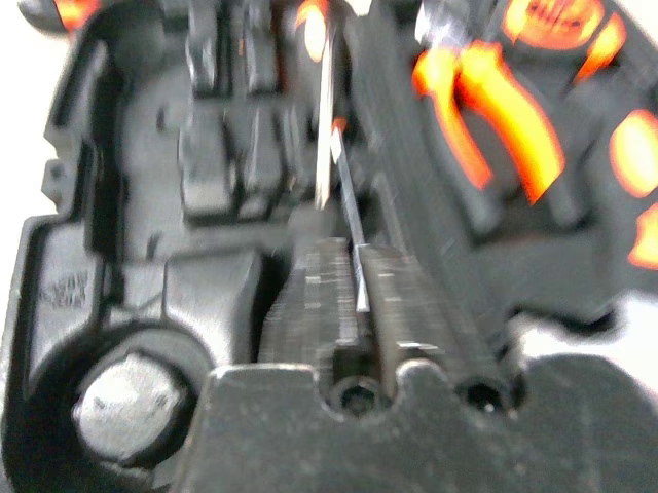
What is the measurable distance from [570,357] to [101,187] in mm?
159

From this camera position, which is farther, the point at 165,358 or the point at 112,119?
the point at 112,119

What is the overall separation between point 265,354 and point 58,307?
0.09 metres

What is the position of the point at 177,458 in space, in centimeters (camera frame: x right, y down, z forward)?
(-3.8, 5.6, 10.4)

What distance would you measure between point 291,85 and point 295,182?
0.06 metres

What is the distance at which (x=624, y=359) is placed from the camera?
0.13m

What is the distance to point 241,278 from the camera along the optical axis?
127 mm

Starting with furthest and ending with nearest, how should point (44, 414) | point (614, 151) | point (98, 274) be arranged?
point (614, 151), point (98, 274), point (44, 414)

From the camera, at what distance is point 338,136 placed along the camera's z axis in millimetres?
167

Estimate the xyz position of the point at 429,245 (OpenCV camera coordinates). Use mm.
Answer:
(37, 1, 143)

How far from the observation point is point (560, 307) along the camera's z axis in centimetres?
13.6

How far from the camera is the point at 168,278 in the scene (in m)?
0.13

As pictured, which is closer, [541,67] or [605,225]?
[605,225]

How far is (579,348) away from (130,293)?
0.15 m

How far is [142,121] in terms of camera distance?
0.596 feet

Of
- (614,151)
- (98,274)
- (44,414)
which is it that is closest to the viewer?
(44,414)

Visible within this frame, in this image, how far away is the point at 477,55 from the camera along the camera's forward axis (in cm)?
18.8

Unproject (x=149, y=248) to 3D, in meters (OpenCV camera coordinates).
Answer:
(-0.065, 0.002, 0.150)

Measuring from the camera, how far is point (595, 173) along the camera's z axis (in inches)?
6.35

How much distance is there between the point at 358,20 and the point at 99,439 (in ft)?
0.65

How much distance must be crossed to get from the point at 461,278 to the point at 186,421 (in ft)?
0.31

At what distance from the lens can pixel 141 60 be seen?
19.7 cm
